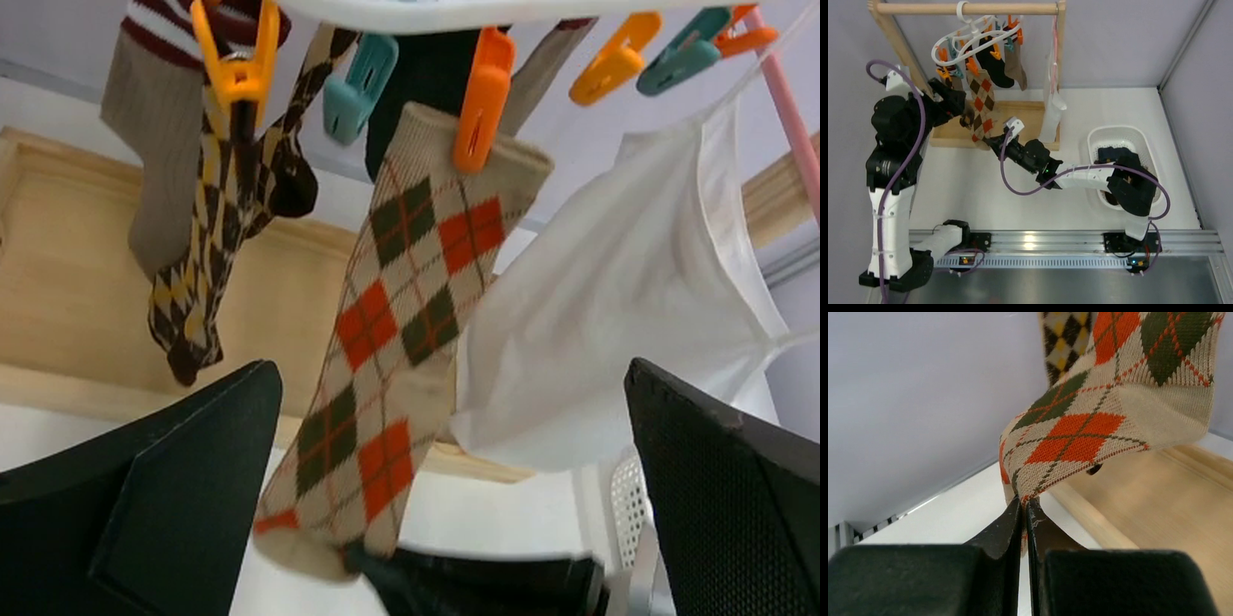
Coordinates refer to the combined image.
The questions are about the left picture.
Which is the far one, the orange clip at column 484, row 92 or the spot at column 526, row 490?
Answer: The spot at column 526, row 490.
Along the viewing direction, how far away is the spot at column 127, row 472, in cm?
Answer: ~8.7 cm.
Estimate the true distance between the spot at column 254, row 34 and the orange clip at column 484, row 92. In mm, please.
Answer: ~93 mm.
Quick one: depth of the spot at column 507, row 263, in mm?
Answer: ~814 mm.
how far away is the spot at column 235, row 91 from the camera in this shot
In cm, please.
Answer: ~22.7 cm.
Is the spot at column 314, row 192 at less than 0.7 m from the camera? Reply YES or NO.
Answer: YES.
